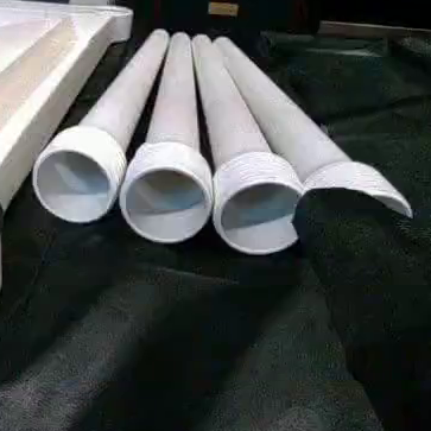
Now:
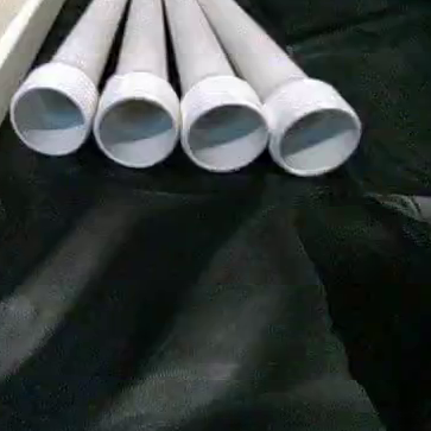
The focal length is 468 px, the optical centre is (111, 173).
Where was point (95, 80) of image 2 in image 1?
[124, 147]
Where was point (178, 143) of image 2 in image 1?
[210, 220]
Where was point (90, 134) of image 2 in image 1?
[116, 203]
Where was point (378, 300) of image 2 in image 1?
on the gripper
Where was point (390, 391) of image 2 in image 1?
on the gripper
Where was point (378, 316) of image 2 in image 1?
on the gripper
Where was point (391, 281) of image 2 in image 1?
on the gripper
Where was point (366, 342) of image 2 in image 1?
on the gripper
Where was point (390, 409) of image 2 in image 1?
on the gripper
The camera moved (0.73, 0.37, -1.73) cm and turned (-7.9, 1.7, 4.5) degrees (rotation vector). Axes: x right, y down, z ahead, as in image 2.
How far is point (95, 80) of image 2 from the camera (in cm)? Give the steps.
Same point in image 1: (124, 147)
Lens distortion: small
With the camera's turn undone = (124, 147) rotated by (7.9, -1.7, -4.5) degrees = (106, 81)
Disparity in x = 106 - 95 = 11 px
Pixels from centre = 106 - 111 = -5 px
Depth = (focal length · move right - pixels from centre · move ahead) / disparity = (468 · 0.73 - (-5) · (-1.73)) / 11 = (341.64 - 8.65) / 11 = 332.99 / 11 = 30.3 cm
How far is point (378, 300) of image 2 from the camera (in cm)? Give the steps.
Same point in image 1: it moves with the camera, so can't triangulate
Estimated depth ≈ 7.2 cm
